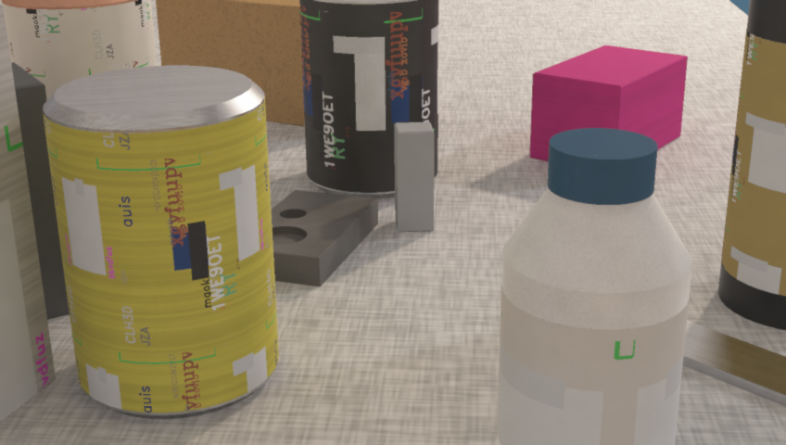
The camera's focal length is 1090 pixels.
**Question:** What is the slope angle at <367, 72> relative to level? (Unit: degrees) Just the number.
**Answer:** 90

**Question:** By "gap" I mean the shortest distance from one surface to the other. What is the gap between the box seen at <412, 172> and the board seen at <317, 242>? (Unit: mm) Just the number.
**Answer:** 9

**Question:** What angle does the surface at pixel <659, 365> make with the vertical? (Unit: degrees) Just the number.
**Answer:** 0

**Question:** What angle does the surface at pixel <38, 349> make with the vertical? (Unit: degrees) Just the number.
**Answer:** 0

